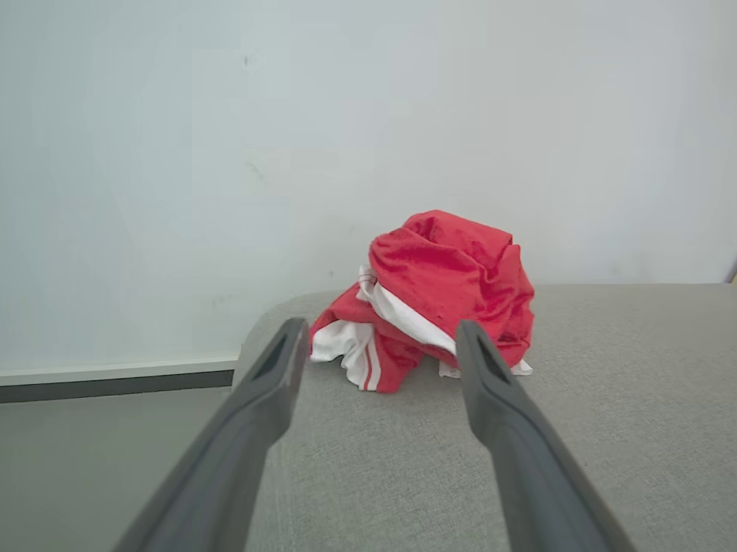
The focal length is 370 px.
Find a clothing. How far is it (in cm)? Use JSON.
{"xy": [442, 291], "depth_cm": 26.2}
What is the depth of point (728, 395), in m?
0.326
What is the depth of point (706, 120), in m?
0.804
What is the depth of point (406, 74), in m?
0.585
